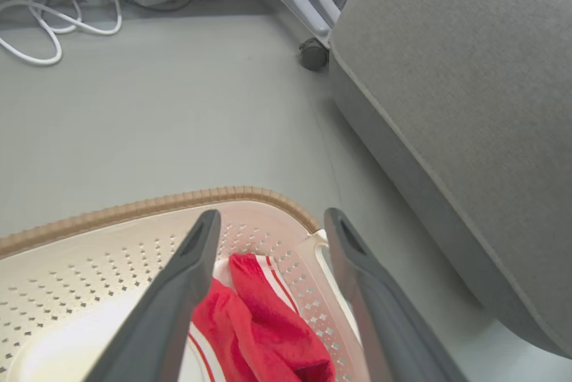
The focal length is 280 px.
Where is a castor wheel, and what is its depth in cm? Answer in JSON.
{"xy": [314, 53], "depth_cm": 57.4}
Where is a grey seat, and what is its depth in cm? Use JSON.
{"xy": [492, 87], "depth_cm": 27.6}
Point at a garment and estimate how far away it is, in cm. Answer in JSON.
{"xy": [261, 351], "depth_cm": 19.5}
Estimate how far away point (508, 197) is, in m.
0.291
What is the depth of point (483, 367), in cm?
38.0
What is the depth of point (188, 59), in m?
0.500
